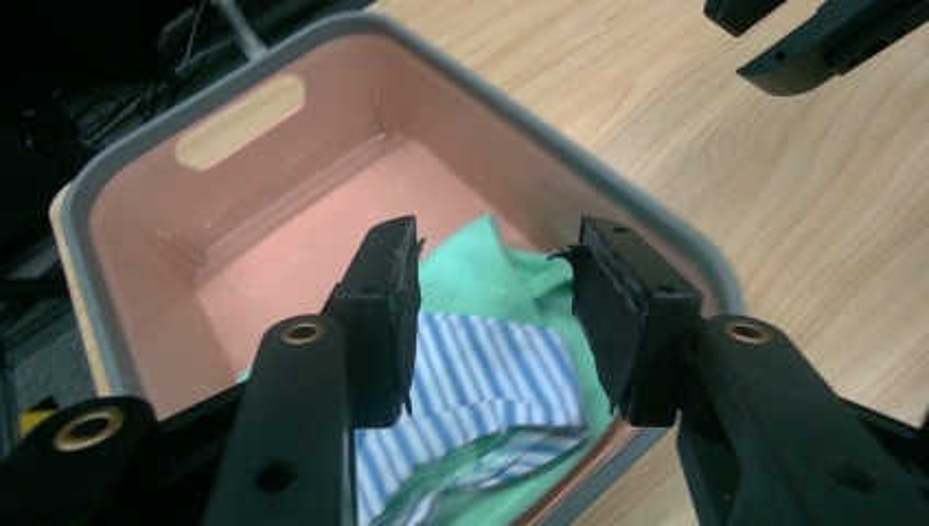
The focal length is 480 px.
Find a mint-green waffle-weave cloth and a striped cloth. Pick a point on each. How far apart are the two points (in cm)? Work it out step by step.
Mint-green waffle-weave cloth: at (489, 279), depth ≈ 23.5 cm
Striped cloth: at (494, 378), depth ≈ 21.7 cm
Offset in the image plane ≈ 4.4 cm
Depth offset = 23.5 - 21.7 = 1.8 cm
Straight-line distance = sqrt(offset in the image plane^2 + depth offset^2) = sqrt(4.4^2 + 1.8^2) = 4.8 cm
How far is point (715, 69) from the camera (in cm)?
32.2
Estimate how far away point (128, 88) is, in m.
1.649
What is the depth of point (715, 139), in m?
0.292
